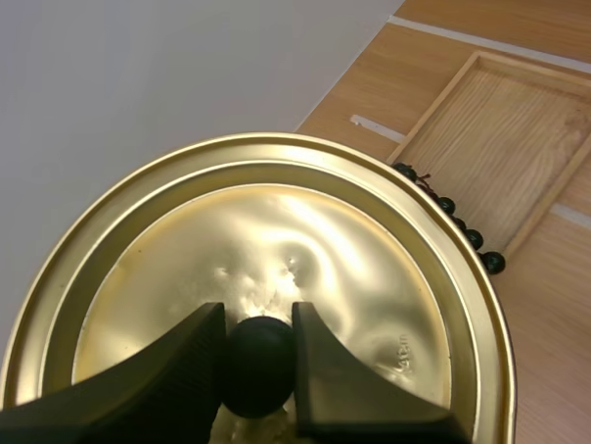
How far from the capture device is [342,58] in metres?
0.52

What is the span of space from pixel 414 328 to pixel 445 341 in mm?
11

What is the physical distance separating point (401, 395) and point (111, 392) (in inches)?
2.05

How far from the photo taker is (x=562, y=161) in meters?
0.37

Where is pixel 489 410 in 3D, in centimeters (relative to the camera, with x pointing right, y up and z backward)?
(6.2, -6.0, -11.9)

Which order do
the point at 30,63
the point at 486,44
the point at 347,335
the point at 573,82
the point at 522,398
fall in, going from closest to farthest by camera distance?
the point at 347,335 → the point at 30,63 → the point at 522,398 → the point at 573,82 → the point at 486,44

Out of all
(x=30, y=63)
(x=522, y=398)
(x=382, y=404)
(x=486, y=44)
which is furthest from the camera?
(x=486, y=44)

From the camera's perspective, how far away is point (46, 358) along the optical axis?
0.13 meters

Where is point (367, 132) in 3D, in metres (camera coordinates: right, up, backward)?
(0.090, 0.112, -0.476)

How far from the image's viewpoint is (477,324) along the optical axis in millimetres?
126

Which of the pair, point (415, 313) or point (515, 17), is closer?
point (415, 313)

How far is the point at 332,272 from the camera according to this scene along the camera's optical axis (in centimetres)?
14.1

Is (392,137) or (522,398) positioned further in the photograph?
(392,137)

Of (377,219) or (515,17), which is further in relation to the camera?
(515,17)

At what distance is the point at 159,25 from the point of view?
1.052 feet

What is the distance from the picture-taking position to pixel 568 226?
0.35 metres

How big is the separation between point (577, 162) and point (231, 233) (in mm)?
355

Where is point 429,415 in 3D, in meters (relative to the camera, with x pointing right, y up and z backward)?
(0.021, -0.030, -0.059)

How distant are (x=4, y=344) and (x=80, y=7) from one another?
1.043 ft

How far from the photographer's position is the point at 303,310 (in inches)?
4.78

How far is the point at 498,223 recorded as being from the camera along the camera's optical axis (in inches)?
14.43

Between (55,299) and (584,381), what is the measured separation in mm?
374

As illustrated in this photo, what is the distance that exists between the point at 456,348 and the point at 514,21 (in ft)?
1.61
